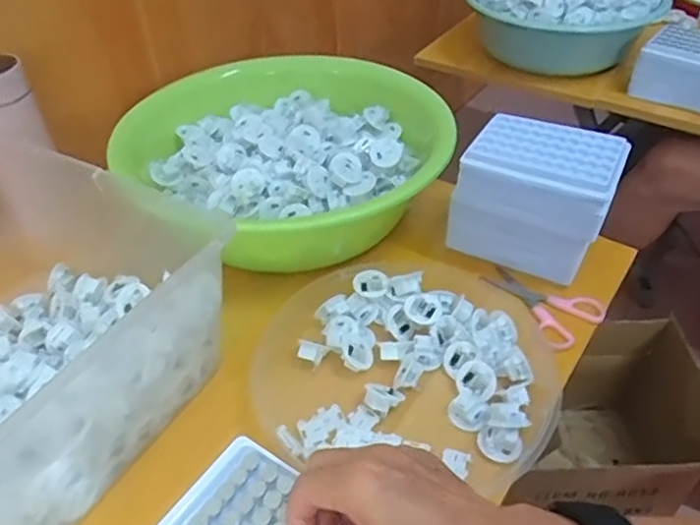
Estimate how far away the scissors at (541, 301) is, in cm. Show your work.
Opposite edges: (495, 265), (574, 342)
Physical size across the view ≈ 10.5 cm
Size in the image = √((574 − 495)² + (342 − 265)²) = 110 px
Focal length ≈ 600 px
Distance from the camera = focal length × physical size ÷ size in the image = 600 × 10.5 ÷ 110 = 57.3 cm
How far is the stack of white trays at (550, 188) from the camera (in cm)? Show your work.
Opposite edges: (557, 123), (510, 268)
Physical size across the view ≈ 14.8 cm
Size in the image = √((557 − 510)² + (268 − 123)²) = 152 px
Distance from the camera = focal length × physical size ÷ size in the image = 600 × 14.8 ÷ 152 = 58.4 cm
